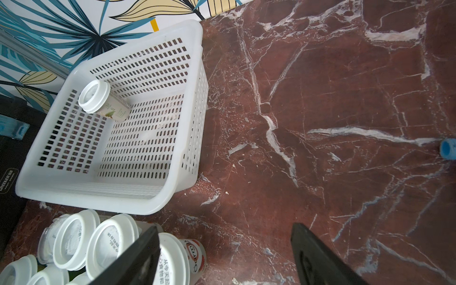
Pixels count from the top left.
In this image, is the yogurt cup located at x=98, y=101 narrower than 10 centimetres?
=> yes
